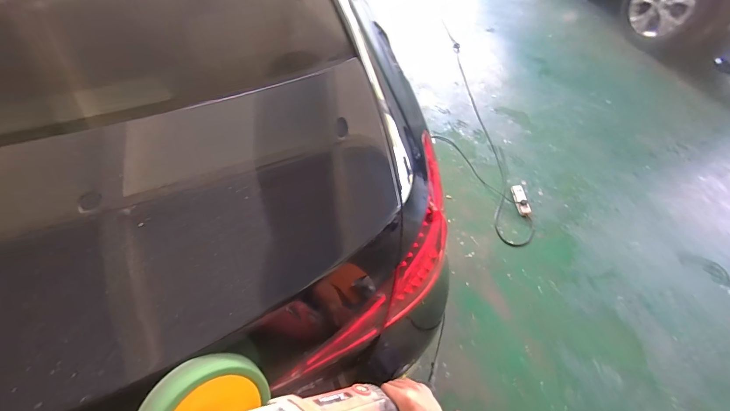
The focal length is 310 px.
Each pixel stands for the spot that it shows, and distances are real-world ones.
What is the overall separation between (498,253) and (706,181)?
1213mm

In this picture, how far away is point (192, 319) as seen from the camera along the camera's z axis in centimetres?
41.5

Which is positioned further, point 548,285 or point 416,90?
point 416,90

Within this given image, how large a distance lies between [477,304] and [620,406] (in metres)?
0.593

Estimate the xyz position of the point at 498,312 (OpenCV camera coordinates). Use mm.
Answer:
(584, 467, 1379)

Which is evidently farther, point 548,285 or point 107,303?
point 548,285

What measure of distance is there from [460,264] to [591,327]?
584 mm

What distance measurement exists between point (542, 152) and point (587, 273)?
0.713 metres

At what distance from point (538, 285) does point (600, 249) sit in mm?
386

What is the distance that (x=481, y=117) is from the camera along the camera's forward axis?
1.992m

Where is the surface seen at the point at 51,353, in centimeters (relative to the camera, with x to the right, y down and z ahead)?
(-37.8, 17.8, 37.9)

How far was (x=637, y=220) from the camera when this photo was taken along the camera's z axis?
5.268 ft

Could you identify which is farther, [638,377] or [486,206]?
[486,206]

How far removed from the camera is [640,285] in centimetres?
142.0

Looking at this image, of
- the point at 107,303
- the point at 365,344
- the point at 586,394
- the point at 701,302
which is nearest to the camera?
the point at 107,303

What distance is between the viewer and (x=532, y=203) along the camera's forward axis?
165.0 centimetres

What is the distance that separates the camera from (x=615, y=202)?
5.381 ft

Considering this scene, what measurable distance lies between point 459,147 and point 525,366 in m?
1.165

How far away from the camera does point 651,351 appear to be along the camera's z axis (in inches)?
51.19

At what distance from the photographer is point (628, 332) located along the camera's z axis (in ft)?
4.397

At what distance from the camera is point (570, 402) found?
1.181m

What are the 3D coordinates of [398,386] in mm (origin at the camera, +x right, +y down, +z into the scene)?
(52, 284, 493)

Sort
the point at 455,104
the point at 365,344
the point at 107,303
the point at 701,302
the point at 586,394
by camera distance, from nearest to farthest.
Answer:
the point at 107,303
the point at 365,344
the point at 586,394
the point at 701,302
the point at 455,104
